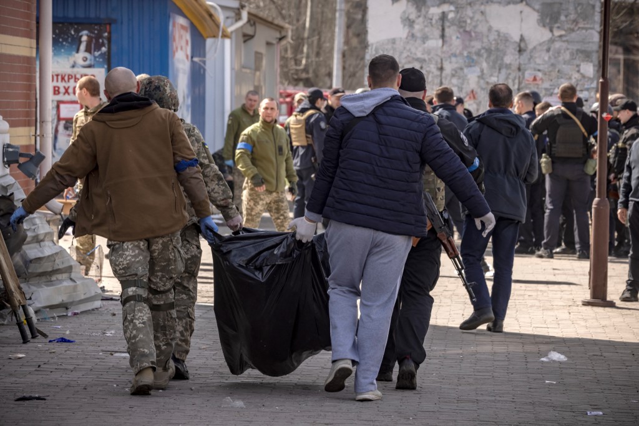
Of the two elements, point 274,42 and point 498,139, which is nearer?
point 498,139

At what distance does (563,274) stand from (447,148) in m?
12.3

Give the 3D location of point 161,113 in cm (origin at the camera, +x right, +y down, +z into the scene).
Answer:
(-87, -55, 1120)

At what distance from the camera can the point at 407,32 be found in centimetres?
3997

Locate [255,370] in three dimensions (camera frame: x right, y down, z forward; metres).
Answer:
(-0.41, 1.01, 13.09)

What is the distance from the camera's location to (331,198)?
11.0 m

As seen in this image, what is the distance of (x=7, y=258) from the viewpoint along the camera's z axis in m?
13.5

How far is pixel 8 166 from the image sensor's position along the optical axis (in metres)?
15.4

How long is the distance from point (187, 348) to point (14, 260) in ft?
11.8

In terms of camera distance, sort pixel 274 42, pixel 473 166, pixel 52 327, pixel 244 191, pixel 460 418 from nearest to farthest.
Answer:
1. pixel 460 418
2. pixel 473 166
3. pixel 52 327
4. pixel 244 191
5. pixel 274 42

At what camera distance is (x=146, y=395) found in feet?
36.6

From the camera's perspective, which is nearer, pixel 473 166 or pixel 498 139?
pixel 473 166

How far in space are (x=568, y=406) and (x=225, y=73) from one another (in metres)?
24.2

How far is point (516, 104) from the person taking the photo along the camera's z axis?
998 inches

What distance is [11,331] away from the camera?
1480cm

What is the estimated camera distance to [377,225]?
10773 millimetres

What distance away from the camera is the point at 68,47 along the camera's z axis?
2742 cm

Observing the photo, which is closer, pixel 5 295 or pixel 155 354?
pixel 155 354

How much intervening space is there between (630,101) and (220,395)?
519 inches

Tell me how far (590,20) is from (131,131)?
29456mm

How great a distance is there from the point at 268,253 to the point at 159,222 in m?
0.76

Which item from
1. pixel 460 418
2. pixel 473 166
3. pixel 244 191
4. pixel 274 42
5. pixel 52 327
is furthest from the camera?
pixel 274 42

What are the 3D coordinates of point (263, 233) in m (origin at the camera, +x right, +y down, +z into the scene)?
(-0.32, 0.12, 11.80)
